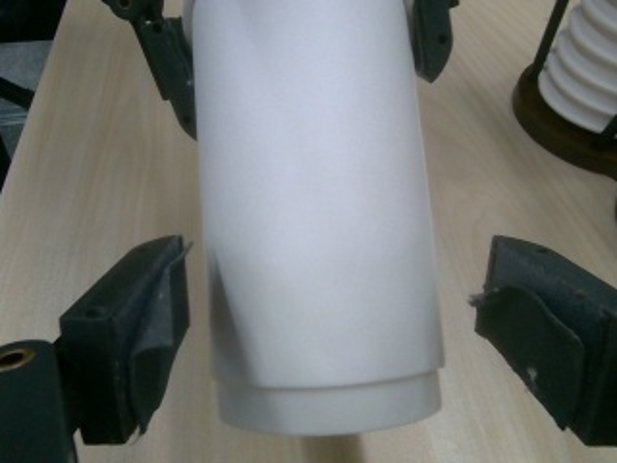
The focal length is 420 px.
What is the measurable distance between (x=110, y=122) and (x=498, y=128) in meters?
0.236

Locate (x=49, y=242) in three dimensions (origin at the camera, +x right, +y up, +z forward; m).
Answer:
(-0.128, -0.005, 0.201)

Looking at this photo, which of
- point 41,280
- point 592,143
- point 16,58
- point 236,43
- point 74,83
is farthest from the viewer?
point 16,58

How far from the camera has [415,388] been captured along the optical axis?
0.255ft

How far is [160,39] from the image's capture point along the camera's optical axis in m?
0.121

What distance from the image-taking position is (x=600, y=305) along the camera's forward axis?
6.5cm

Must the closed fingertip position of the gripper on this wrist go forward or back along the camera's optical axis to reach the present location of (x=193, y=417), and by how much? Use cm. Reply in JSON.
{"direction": "forward", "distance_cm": 4.3}

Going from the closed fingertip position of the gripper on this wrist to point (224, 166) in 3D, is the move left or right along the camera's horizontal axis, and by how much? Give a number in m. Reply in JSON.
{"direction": "left", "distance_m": 0.022}

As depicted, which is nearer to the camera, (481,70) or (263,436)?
(263,436)

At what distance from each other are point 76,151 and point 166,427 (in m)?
0.168

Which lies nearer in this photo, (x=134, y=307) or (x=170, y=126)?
(x=134, y=307)

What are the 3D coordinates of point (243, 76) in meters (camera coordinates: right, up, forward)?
(-0.012, 0.030, 0.080)

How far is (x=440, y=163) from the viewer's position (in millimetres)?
238

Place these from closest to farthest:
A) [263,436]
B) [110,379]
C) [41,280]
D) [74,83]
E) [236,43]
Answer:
[110,379] → [236,43] → [263,436] → [41,280] → [74,83]

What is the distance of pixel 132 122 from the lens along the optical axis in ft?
0.832

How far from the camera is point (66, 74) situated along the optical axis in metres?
0.282

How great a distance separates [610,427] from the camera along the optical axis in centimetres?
6.6

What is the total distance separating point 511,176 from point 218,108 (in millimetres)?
198

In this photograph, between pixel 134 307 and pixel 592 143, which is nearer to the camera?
pixel 134 307

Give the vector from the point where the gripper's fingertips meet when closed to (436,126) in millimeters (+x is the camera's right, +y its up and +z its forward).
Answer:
(72, 70, 144)

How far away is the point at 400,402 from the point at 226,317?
0.117 ft

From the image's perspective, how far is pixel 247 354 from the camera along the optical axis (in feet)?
0.254

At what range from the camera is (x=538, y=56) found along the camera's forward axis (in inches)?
9.96

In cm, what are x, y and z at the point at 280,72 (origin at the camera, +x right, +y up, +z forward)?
(-0.5, 3.0, 7.8)

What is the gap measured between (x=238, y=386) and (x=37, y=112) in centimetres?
26.0

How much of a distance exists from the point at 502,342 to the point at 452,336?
0.100 meters

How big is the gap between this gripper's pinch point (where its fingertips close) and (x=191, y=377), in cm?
8.9
